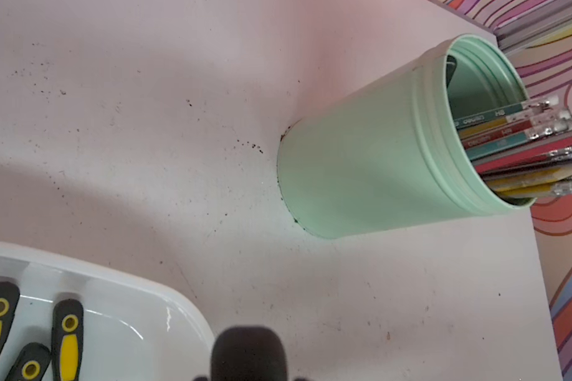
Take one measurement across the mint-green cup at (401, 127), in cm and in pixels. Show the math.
Physical size ≈ 9.4 cm
Edge pixels: (393, 72), (415, 224)
Size in pixels = √((415 - 393)² + (224 - 72)²) = 154 px
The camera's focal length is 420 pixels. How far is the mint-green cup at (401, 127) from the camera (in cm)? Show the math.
Depth = focal length × physical size / size in pixels = 420 × 9.4 / 154 = 25.6 cm
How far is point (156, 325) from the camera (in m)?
0.25
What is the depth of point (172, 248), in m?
0.29
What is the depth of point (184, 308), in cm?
21.8
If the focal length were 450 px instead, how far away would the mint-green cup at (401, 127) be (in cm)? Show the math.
Depth = focal length × physical size / size in pixels = 450 × 9.4 / 154 = 27.5 cm
